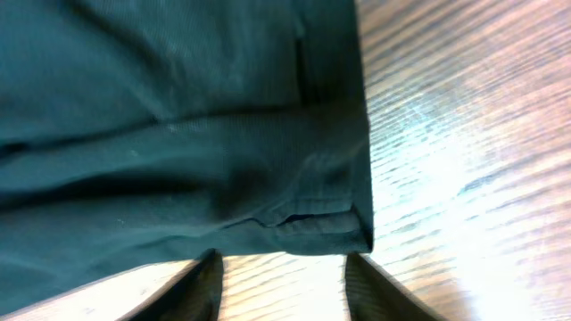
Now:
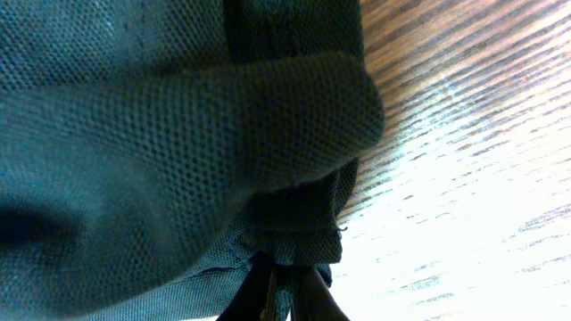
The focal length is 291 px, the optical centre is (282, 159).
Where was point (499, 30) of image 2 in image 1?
[437, 76]
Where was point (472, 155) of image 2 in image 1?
[429, 144]
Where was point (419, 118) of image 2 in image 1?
[397, 122]
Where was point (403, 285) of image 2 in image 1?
[392, 230]
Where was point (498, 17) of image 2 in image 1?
[435, 69]
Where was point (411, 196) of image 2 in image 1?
[394, 169]
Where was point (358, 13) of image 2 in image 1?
[361, 67]
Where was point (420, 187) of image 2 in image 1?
[399, 163]
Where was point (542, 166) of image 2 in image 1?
[469, 150]
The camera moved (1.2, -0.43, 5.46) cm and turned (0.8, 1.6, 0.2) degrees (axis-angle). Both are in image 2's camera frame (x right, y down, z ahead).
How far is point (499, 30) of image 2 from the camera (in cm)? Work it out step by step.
Match in image 1: (437, 76)
Lens distortion: small
Without the rotation = (437, 76) rotated by (-0.8, -1.6, -0.2) degrees = (426, 81)
Shift in x = 426 - 499 = -73 px
Pixels from centre = 426 - 282 = 144 px
Depth = (focal length * move right - pixels from centre * move ahead) / shift = (291 * 1.2 - 144 * 5.46) / (-73) = (349.2 - 786.24) / (-73) = -437.04 / (-73) = 6.0 cm
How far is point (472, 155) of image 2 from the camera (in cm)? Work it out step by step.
Match in image 1: (429, 144)
Lens distortion: small
Without the rotation = (429, 144) rotated by (-0.8, -1.6, -0.2) degrees = (419, 148)
Shift in x = 419 - 472 = -53 px
Pixels from centre = 419 - 282 = 137 px
Depth = (focal length * move right - pixels from centre * move ahead) / shift = (291 * 1.2 - 137 * 5.46) / (-53) = (349.2 - 748.02) / (-53) = -398.82 / (-53) = 7.5 cm
